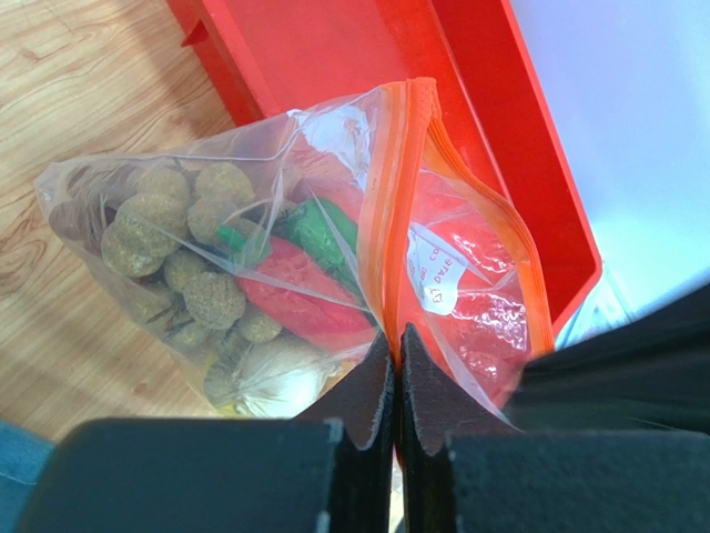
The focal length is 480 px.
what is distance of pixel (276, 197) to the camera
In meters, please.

0.159m

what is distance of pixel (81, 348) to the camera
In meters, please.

0.309m

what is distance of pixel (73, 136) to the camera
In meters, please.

0.313m

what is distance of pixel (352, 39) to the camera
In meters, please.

0.428m

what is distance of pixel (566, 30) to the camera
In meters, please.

0.471m

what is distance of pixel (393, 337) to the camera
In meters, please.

0.124m

